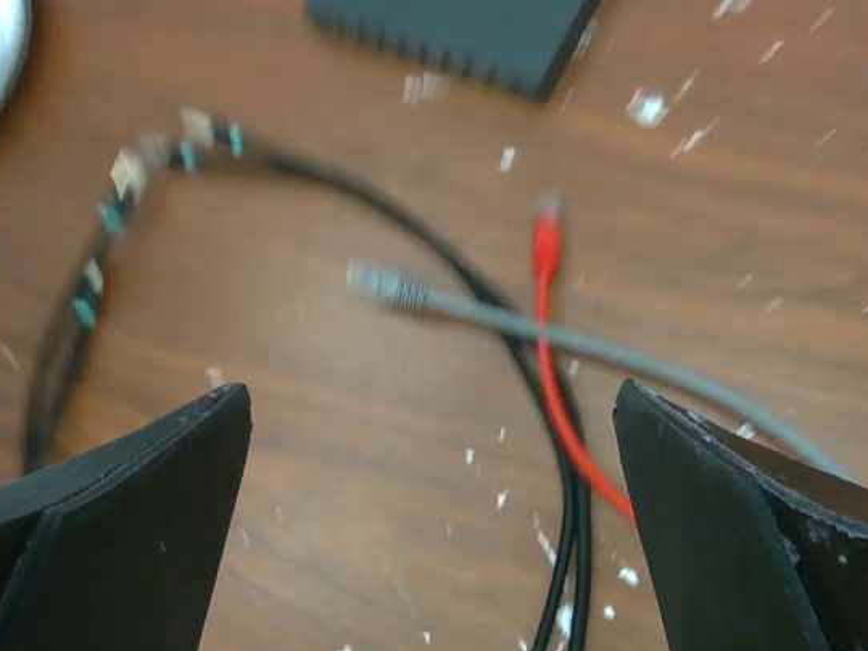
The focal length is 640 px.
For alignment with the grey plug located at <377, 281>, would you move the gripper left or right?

left

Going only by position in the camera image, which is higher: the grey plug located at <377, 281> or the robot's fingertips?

the grey plug located at <377, 281>

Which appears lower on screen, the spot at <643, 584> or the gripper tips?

the spot at <643, 584>

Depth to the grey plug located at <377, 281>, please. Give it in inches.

13.5

